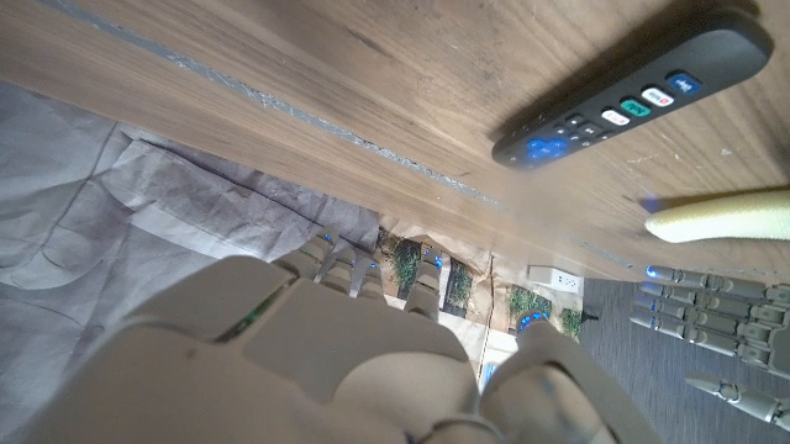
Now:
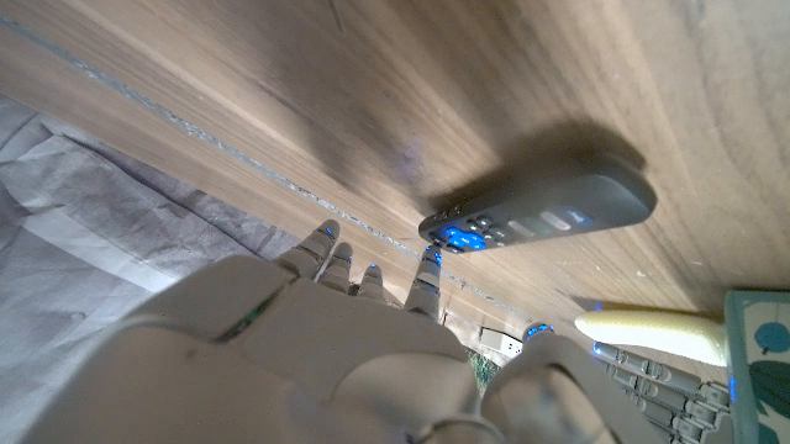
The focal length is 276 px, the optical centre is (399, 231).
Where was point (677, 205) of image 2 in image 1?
[782, 53]
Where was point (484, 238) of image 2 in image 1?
[569, 141]
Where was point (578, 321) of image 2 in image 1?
[647, 224]
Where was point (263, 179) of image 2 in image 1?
[327, 140]
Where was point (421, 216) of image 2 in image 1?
[488, 141]
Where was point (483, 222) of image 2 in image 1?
[573, 122]
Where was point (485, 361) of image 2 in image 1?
[535, 297]
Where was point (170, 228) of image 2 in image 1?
[241, 209]
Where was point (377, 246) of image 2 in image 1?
[431, 190]
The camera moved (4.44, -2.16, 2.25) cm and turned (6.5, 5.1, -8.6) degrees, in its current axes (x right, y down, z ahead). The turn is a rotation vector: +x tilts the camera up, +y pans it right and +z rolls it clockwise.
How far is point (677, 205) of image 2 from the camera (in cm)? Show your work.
In image 1: (782, 53)
Lens distortion: small, but non-square pixels can throw off triangulation
Depth ≈ 12.0 cm
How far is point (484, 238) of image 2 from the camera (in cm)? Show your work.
In image 1: (569, 141)
Lens distortion: small
With the camera's turn undone = (569, 141) rotated by (-6.5, -5.1, 8.6) degrees = (542, 200)
Parallax in x = 542 - 484 = 58 px
Pixels from centre = 542 - 399 = 143 px
Depth = (focal length × move right - pixels from centre × move ahead) / parallax = (276 × 4.44 - 143 × 2.25) / 58 = (1225.44 - 321.75) / 58 = 903.69 / 58 = 15.6 cm
